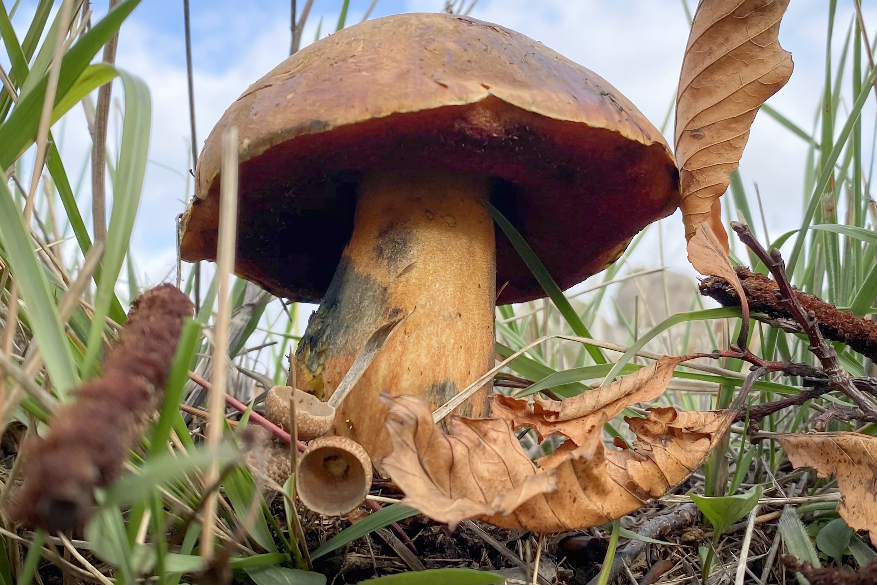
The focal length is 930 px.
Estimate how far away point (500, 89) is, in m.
0.176
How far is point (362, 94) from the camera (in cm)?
17.5
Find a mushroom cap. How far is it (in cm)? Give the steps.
Location: (431, 127)
Endpoints: (202, 156), (665, 143)
Size in the image = sqrt((665 - 202)**2 + (156 - 143)**2) = 463 px
True size ~ 9.8 cm
Distance from the camera = focal length * true size / size in the image = 930 * 9.8 / 463 = 19.7 cm
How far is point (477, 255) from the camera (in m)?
0.222
